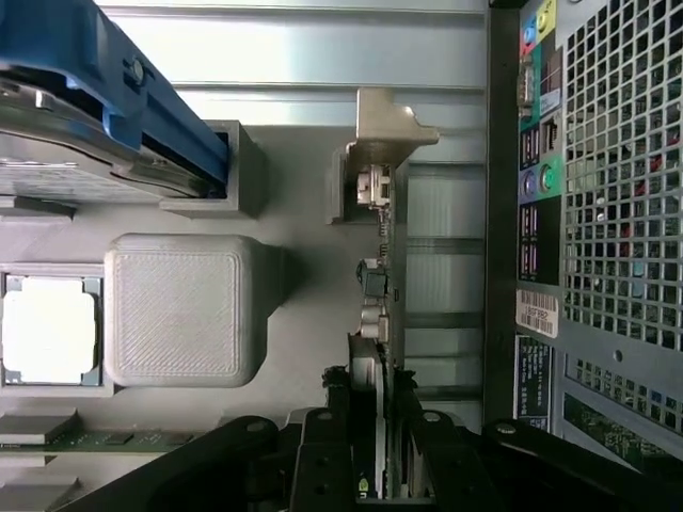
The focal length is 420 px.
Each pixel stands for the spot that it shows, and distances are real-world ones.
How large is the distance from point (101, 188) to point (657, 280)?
0.18 meters

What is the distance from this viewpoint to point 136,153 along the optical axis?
0.11m

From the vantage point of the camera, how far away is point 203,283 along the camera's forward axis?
0.07m

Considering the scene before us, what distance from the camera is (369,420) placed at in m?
0.13

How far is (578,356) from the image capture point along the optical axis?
0.15 m

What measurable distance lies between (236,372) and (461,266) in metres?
0.17

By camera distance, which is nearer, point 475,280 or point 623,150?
point 623,150

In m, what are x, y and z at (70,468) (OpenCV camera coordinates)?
(-0.138, 0.106, 0.212)

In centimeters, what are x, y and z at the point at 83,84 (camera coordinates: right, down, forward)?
(-4.4, -3.1, 7.2)

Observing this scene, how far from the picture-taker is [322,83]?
21.7 centimetres

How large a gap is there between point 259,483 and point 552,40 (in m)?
0.20

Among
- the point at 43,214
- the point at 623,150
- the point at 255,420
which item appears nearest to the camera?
the point at 255,420

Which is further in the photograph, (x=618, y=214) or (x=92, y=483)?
(x=92, y=483)

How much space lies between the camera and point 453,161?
8.63 inches

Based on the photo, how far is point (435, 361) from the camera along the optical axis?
223 millimetres

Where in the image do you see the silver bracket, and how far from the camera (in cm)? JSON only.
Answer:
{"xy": [374, 190], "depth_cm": 14.4}

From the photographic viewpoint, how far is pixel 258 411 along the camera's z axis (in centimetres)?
21.5
